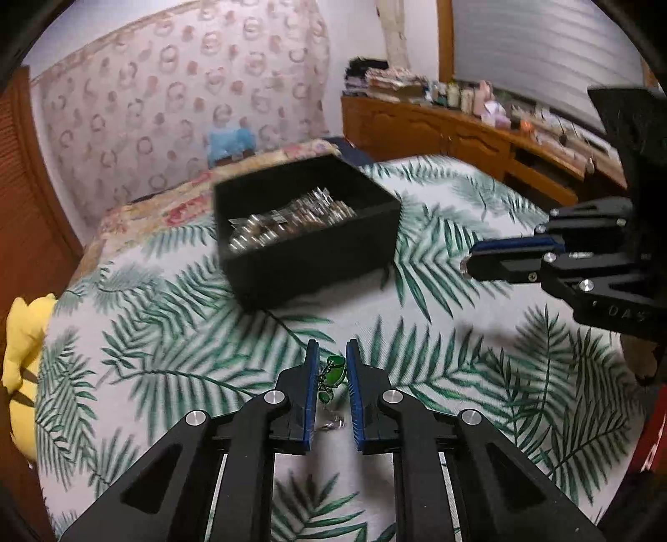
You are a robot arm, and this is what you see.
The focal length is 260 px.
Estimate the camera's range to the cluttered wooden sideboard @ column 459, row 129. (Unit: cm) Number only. 105.8
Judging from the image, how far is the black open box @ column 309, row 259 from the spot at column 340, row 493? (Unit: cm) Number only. 14.3
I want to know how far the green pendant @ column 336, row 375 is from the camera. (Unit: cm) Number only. 12.4
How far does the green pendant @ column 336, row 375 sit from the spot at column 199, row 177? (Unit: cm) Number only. 137.9
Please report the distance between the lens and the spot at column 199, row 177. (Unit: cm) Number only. 113.9
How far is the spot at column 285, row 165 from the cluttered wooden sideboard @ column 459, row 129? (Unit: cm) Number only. 129.2
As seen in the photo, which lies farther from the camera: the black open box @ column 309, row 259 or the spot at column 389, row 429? black open box @ column 309, row 259
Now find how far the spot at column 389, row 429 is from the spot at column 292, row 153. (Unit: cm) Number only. 140.8
